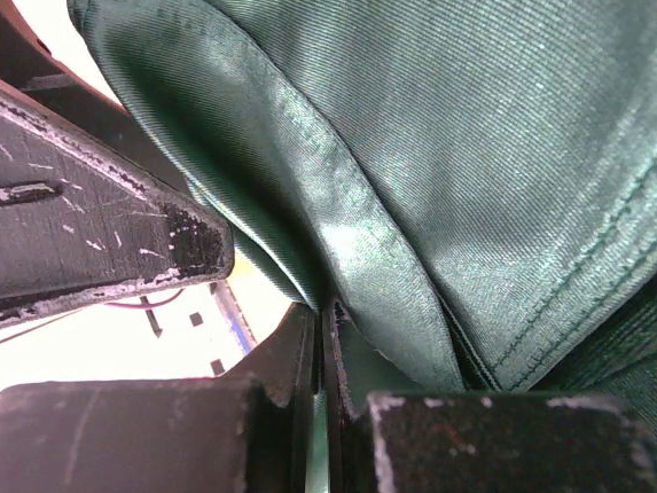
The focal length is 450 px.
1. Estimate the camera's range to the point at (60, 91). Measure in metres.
Depth: 0.134 metres.
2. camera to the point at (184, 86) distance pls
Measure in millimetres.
Looks like 120 millimetres.
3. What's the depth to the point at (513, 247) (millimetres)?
It's roughly 79 millimetres from the lens.
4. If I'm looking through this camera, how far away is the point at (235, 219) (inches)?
It's roughly 5.0 inches from the lens.
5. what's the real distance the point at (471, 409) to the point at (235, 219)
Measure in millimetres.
Just about 103 millimetres.
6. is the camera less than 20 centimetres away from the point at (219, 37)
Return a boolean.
true
